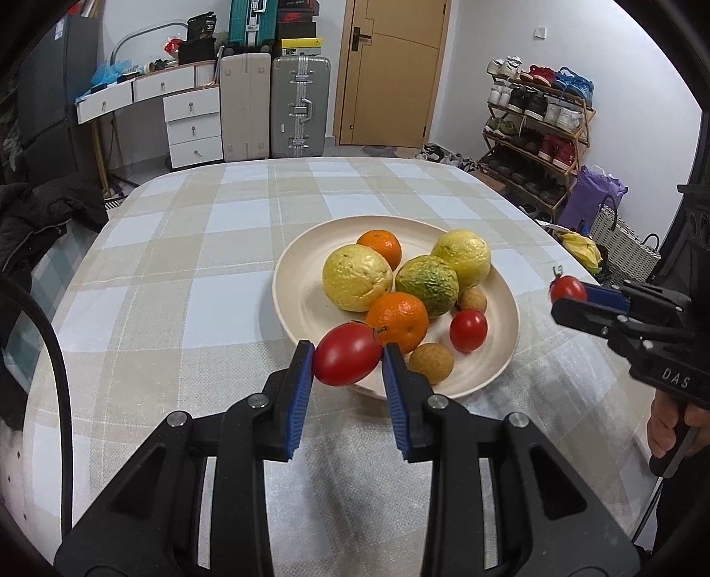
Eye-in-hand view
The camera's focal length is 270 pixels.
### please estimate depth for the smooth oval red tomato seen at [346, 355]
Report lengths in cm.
It's roughly 11.0 cm from the lens.

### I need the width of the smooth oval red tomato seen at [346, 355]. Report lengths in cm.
I'd estimate 3.4 cm.

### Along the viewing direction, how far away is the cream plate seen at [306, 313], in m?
I'd say 0.197 m.

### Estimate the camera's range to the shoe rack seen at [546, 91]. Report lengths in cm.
I'd estimate 107.8 cm.

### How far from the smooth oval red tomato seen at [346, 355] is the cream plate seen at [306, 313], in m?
Around 0.092 m.

